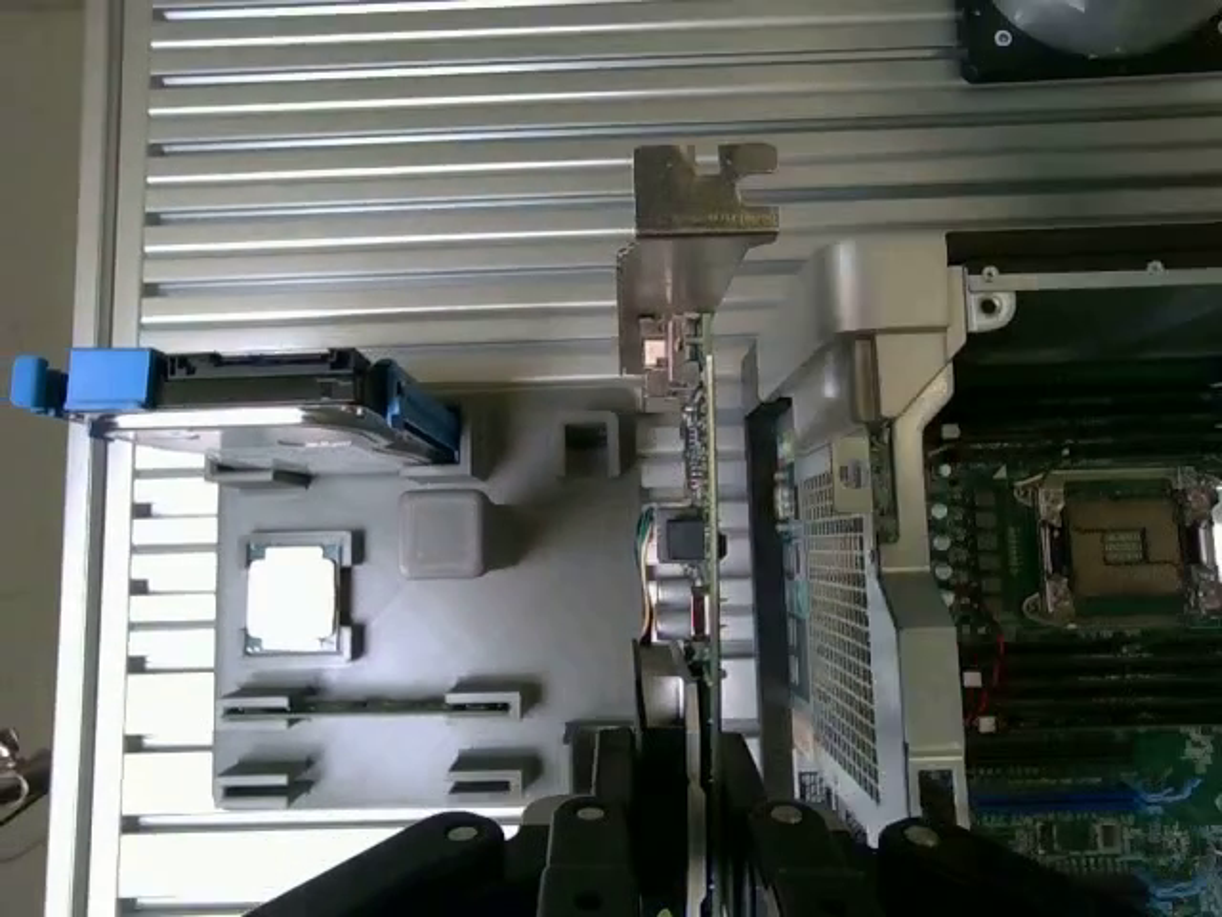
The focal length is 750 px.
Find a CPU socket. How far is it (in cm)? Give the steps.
Pixel: (1127, 533)
Opposite edges: (1117, 468), (1120, 627)
Apparent span = √((1120 - 1117)² + (627 - 468)²) = 159 px
Real span ≈ 7.7 cm
Depth = focal length · real span / apparent span = 750 · 7.7 / 159 = 36.3 cm
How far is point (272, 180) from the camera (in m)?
0.42
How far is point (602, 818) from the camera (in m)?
0.10
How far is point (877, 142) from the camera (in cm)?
41.0
